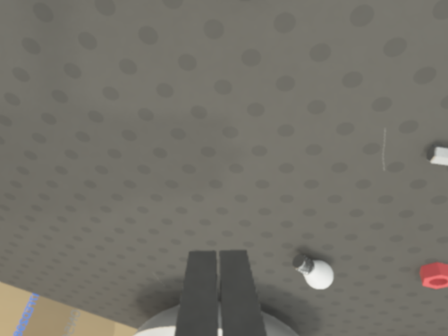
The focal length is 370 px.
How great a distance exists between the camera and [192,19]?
0.153 m

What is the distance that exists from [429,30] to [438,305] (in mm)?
267

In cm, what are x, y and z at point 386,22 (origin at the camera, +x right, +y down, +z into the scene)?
(6.3, -5.6, 14.6)

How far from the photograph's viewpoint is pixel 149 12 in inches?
5.98

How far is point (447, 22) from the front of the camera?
144mm

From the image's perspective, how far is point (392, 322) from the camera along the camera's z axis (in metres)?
0.363

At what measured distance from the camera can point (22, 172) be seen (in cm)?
24.5

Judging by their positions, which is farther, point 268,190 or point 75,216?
point 75,216

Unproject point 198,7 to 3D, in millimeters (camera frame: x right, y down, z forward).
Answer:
(-11, -64, 149)

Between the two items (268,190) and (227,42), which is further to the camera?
(268,190)

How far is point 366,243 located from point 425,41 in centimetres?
15.5

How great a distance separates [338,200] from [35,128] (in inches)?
7.38

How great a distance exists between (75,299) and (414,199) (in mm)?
372

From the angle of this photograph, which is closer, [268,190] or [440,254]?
[268,190]

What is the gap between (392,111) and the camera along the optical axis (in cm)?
17.7

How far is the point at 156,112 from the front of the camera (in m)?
0.192

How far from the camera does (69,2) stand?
0.499 ft
